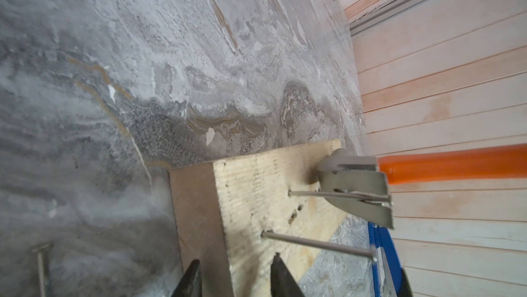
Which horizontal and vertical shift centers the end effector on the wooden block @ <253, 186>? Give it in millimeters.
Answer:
Right: 8 millimeters, up: 27 millimeters.
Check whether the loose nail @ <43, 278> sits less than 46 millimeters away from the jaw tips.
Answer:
No.
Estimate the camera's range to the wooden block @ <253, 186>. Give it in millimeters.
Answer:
103 millimeters.
